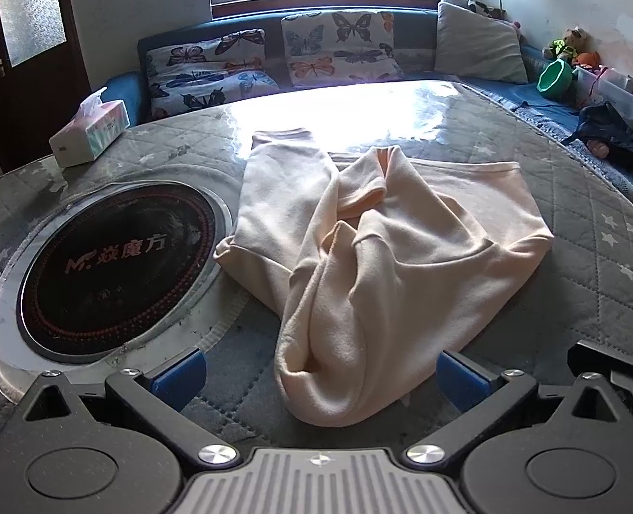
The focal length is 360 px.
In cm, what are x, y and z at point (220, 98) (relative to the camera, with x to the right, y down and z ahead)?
(-43.2, -71.3, 144.9)

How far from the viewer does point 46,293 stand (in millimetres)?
256

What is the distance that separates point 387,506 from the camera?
45 mm

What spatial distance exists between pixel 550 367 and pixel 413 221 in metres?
0.139

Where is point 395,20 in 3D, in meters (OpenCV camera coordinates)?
(0.440, -1.327, 1.647)

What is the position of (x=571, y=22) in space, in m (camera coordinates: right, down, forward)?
(1.575, -1.467, 1.411)

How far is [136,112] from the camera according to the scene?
4.413 ft

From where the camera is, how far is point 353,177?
272 millimetres

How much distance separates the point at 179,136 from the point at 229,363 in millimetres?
373

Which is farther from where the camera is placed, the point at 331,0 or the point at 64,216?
the point at 331,0

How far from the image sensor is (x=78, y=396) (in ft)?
0.250

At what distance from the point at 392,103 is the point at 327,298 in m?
0.424

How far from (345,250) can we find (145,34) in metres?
2.038

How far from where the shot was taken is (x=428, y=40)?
1.764 metres

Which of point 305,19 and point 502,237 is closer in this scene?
point 502,237

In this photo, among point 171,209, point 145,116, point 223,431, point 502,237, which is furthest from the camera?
point 145,116

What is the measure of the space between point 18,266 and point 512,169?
0.527 m

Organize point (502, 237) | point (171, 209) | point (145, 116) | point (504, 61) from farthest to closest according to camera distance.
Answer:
point (504, 61), point (145, 116), point (171, 209), point (502, 237)

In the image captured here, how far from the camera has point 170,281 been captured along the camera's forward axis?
260mm

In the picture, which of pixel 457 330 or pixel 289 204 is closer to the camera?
pixel 457 330

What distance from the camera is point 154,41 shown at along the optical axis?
1.480 meters

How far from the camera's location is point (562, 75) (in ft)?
4.518

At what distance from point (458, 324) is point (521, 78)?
221.2cm
